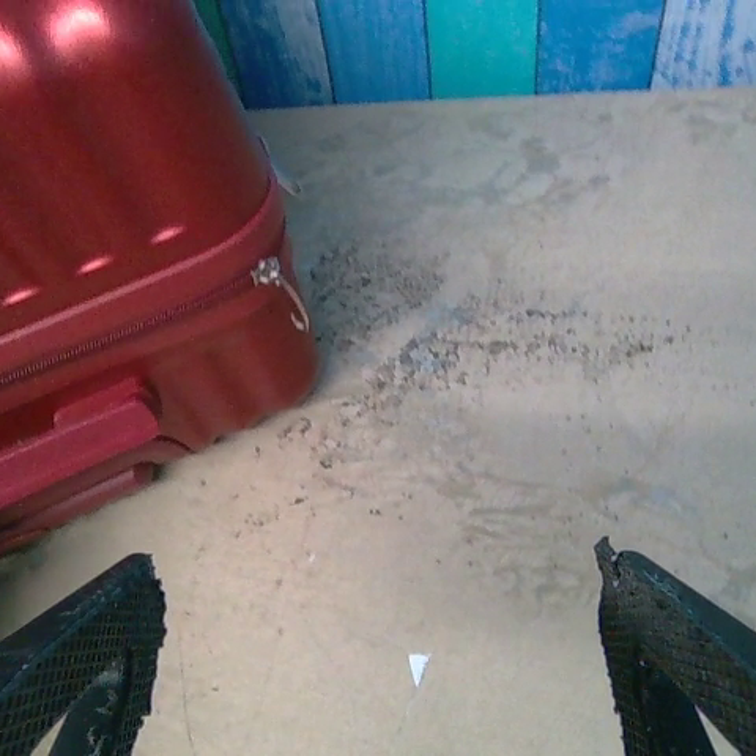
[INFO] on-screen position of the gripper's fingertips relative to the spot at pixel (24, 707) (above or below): above
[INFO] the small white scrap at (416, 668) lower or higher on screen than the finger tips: lower
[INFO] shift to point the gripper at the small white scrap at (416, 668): right by 1.7 cm; down by 17.9 cm
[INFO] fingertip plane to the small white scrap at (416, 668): 11.9 cm
